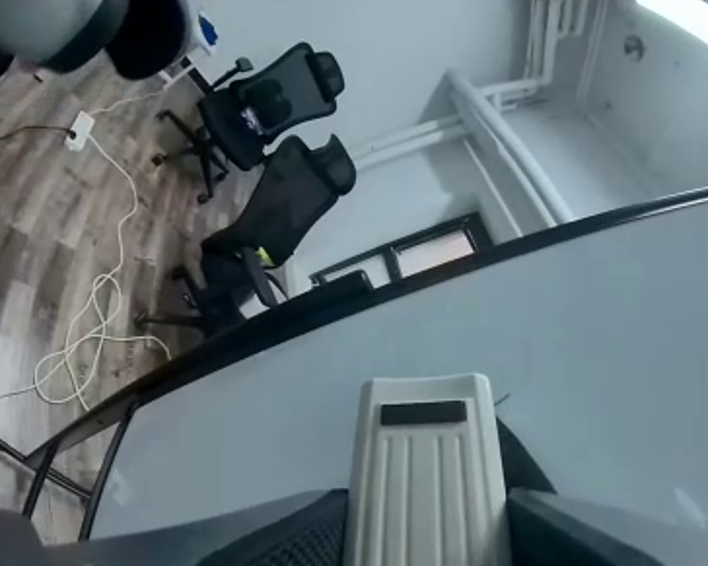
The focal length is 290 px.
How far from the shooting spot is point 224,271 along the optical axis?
49.32 inches

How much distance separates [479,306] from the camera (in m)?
0.168

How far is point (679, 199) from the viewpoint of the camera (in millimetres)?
161

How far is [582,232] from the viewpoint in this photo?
0.180 metres

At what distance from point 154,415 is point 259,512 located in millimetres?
275

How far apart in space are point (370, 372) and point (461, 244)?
2451 mm

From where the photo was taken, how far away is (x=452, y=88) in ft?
7.856

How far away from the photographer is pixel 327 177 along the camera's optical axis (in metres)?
1.429

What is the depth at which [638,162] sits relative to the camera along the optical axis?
1714 mm

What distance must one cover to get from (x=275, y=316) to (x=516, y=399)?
204 mm

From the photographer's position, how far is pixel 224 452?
0.564ft

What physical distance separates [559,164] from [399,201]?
4.407ft

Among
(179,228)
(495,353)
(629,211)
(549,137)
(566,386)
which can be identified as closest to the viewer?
(566,386)

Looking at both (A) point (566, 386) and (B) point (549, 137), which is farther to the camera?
(B) point (549, 137)

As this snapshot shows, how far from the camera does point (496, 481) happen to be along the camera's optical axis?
0.226ft

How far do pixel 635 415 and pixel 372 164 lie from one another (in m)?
2.875

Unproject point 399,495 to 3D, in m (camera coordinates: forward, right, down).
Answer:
(0.075, 0.011, 0.064)

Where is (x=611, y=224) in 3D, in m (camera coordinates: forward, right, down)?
(0.173, 0.187, -0.055)

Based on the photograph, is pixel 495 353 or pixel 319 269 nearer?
pixel 495 353

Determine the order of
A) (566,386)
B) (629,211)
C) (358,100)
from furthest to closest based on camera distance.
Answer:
(358,100)
(629,211)
(566,386)

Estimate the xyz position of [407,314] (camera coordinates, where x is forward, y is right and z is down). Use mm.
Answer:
(193, 35, 20)

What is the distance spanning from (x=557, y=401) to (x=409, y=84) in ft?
9.860

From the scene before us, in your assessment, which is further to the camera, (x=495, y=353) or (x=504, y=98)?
(x=504, y=98)
